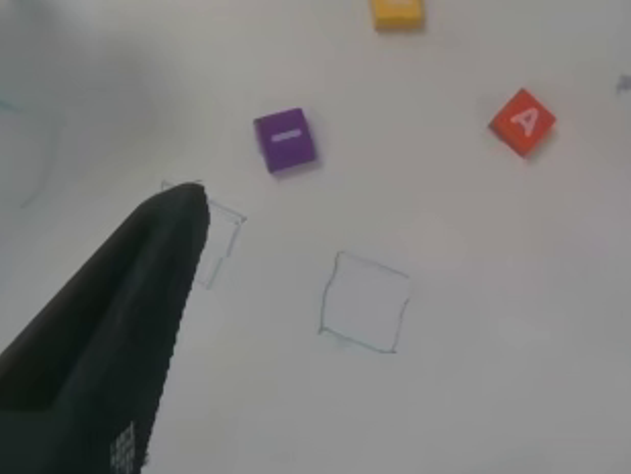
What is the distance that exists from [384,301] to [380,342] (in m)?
0.024

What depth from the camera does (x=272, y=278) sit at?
0.396 metres

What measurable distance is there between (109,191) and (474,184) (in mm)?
219

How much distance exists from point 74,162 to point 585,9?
34.3 cm

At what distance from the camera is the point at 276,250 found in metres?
0.400

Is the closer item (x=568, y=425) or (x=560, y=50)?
(x=568, y=425)

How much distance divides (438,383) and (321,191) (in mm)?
135

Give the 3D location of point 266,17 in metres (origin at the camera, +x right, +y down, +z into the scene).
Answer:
(-0.030, -0.138, 0.426)

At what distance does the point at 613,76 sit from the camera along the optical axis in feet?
1.398

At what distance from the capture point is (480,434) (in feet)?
1.256

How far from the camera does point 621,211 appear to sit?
0.410 m

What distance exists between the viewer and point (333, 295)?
396 millimetres

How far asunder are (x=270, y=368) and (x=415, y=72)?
0.673ft

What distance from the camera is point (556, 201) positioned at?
0.410 meters

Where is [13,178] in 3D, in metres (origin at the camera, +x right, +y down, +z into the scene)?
(-0.171, -0.033, 0.403)

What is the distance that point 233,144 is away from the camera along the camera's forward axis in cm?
41.0

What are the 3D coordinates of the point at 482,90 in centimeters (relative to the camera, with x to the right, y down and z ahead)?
(10.9, -9.5, 42.1)

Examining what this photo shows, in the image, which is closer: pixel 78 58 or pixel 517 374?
pixel 517 374

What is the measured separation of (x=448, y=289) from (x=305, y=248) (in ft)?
0.295

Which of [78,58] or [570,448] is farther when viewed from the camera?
[78,58]

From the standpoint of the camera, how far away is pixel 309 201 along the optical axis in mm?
405
